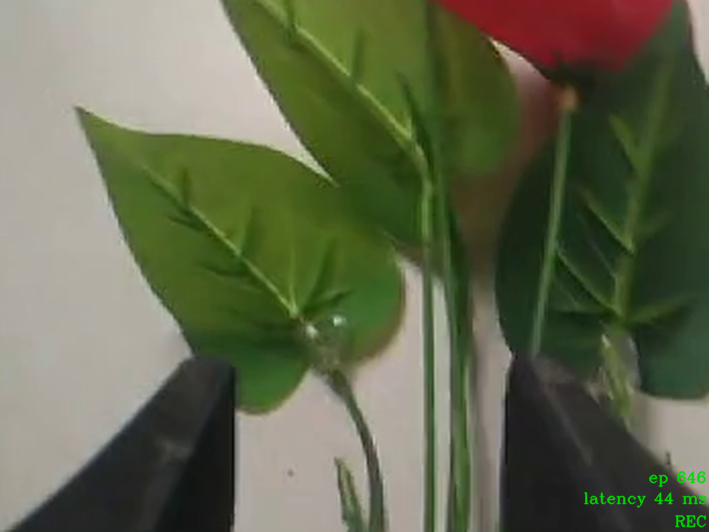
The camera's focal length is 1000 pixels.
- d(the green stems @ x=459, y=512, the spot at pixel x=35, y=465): 14.3 cm
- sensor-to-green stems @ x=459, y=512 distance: 29.6 cm
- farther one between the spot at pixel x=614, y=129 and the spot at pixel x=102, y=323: The spot at pixel x=102, y=323
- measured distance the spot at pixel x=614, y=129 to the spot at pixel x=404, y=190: 6.4 cm
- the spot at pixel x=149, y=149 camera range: 28.8 cm
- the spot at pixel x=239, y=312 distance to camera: 31.6 cm
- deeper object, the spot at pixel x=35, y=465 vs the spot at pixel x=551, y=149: The spot at pixel x=35, y=465
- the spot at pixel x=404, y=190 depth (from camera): 30.3 cm
